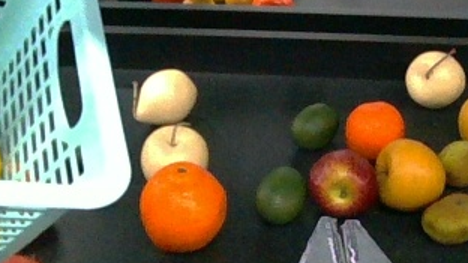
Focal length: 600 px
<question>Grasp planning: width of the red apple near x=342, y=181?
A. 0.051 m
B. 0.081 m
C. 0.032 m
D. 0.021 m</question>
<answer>B</answer>
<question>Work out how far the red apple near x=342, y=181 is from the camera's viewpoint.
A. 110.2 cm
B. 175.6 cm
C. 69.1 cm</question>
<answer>C</answer>
